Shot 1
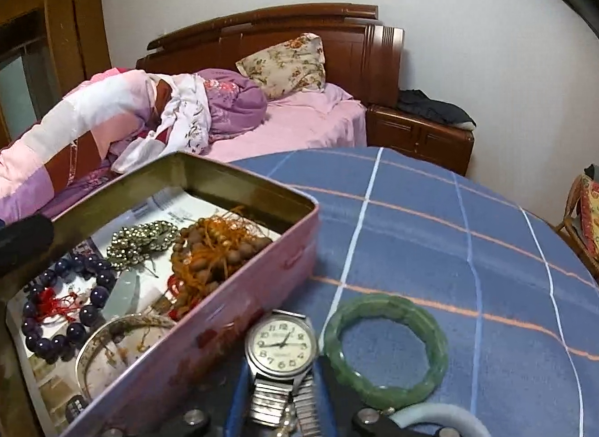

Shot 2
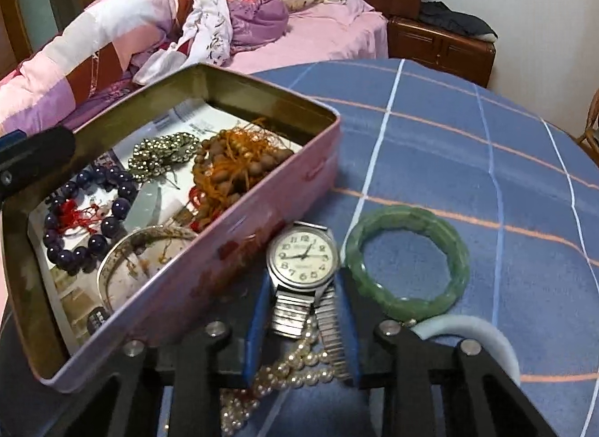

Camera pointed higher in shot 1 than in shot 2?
yes
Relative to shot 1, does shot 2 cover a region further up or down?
down
